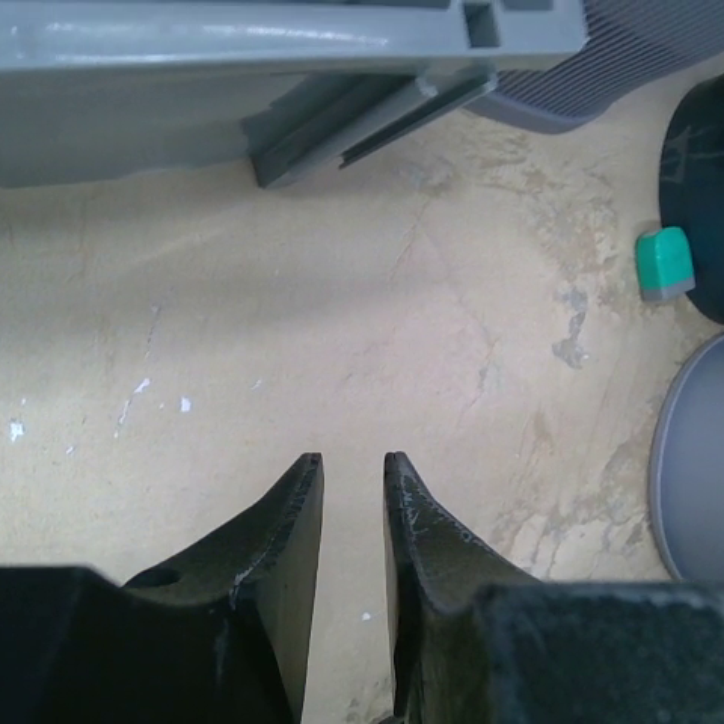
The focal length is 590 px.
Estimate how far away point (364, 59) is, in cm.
14.5
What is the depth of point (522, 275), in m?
0.398
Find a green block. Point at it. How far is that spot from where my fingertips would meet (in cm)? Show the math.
Where the fingertips would meet: pixel (353, 466), depth ≈ 14.8 cm
Green block: pixel (665, 264), depth ≈ 44.5 cm
Forward = object depth − fingertip depth = 44.5 − 14.8 = 29.7 cm
Right of the fingertips ≈ 22.2 cm
Down from the fingertips ≈ -10.3 cm
Distance = √(forward² + right² + down²) = √(29.7² + 22.2² + (-10.3)²) = 38.5 cm
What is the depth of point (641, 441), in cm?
47.3
